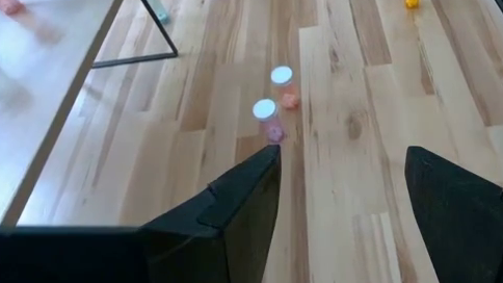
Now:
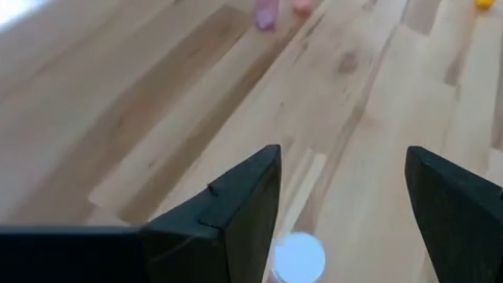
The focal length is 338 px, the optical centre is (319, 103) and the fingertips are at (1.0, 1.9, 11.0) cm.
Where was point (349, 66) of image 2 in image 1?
[355, 128]
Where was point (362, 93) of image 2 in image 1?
[377, 144]
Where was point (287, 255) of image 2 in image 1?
out of view
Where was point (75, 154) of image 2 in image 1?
out of view
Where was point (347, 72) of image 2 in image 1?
[358, 134]
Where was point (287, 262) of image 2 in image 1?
out of view
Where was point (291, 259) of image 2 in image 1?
out of view
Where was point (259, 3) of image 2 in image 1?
[264, 126]
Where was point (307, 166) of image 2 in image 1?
[380, 229]
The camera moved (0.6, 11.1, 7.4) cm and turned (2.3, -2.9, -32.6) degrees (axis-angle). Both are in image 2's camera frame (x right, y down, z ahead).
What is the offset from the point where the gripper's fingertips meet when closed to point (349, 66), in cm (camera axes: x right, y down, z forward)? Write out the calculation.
Same point in image 1: (355, 128)
Lens distortion: small
Corrected for the turn = (355, 128) rotated by (-2.3, 2.9, 32.6) degrees = (349, 162)
Disparity in y = 162 - 66 = 96 px
Pixels from centre = 162 - 103 = 59 px
Depth = (focal length × move down - pixels from centre × move ahead) / disparity = (338 × 11.1 - 59 × 7.4) / 96 = (3751.8 - 436.6) / 96 = 3315.2 / 96 = 34.5 cm
Right of the camera = (x - centre x) × depth / focal length = (349 - 319) × 34.5 / 338 = 3.1 cm
Down from the camera = (y - centre y) × depth / focal length = (66 - 103) × 34.5 / 338 = -3.8 cm
From the fingertips = (right, down, depth) - fingertips = (3.1, -3.8, 34.5) - (1.0, 1.9, 11.0) = (2.1, -5.7, 23.5) cm
Between the fingers? no
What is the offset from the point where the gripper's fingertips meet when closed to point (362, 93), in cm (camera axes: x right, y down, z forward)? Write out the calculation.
Same point in image 1: (377, 144)
Lens distortion: small
Corrected for the turn = (377, 144) rotated by (-2.3, 2.9, 32.6) degrees = (359, 188)
Disparity in y = 188 - 93 = 95 px
Pixels from centre = 188 - 103 = 85 px
Depth = (focal length × move down - pixels from centre × move ahead) / disparity = (338 × 11.1 - 85 × 7.4) / 95 = (3751.8 - 629) / 95 = 3122.8 / 95 = 32.9 cm
Right of the camera = (x - centre x) × depth / focal length = (362 - 319) × 32.9 / 338 = 4.2 cm
Down from the camera = (y - centre y) × depth / focal length = (93 - 103) × 32.9 / 338 = -1.0 cm
From the fingertips = (right, down, depth) - fingertips = (4.2, -1.0, 32.9) - (1.0, 1.9, 11.0) = (3.2, -2.9, 21.9) cm
Between the fingers? no
